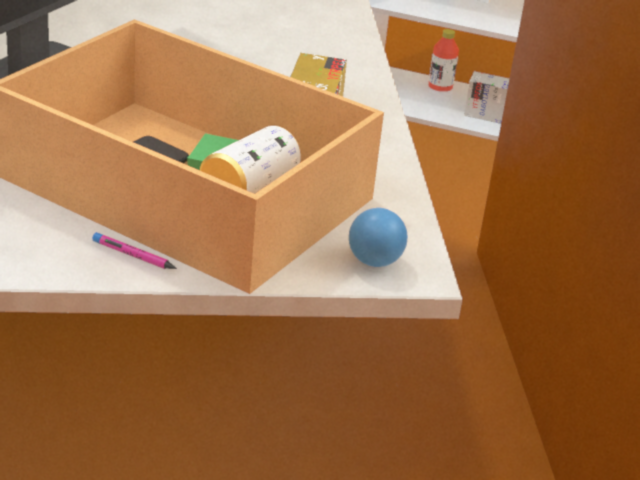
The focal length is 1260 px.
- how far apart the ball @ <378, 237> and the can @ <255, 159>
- 0.17 meters.
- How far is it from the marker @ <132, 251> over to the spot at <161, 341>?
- 0.93 meters.
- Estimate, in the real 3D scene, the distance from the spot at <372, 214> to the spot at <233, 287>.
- 0.17 meters.
